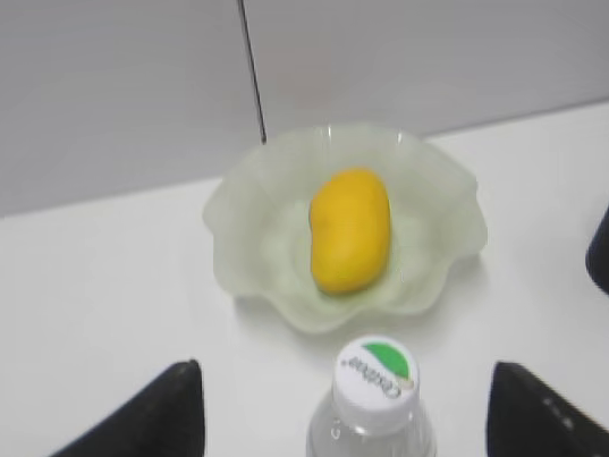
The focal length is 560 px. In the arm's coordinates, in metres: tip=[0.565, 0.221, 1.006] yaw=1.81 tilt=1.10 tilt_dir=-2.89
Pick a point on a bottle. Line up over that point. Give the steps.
Bottle: at (371, 455)
Going straight down, the gripper lands: below the image
Offset right in the image ≈ 0.010 m
Offset up in the image ≈ 0.034 m
Image right, in the arm's axes = (cos(yaw), sin(yaw)) = (cos(1.81), sin(1.81)) = (-0.237, 0.972)
Image up, in the arm's axes = (-sin(yaw), cos(yaw)) = (-0.972, -0.237)
Move = offset right × image right + offset up × image up = 0.010 × (-0.237, 0.972) + 0.034 × (-0.972, -0.237) = (-0.035, 0.002) m
New position = tip + move = (0.565, 0.221) + (-0.035, 0.002) = (0.530, 0.223) m
Distance to move = √((-0.035)² + 0.002²) = 0.035 m
Lined up already (within 0.02 m)? 0.035 ≥ 0.02, so no
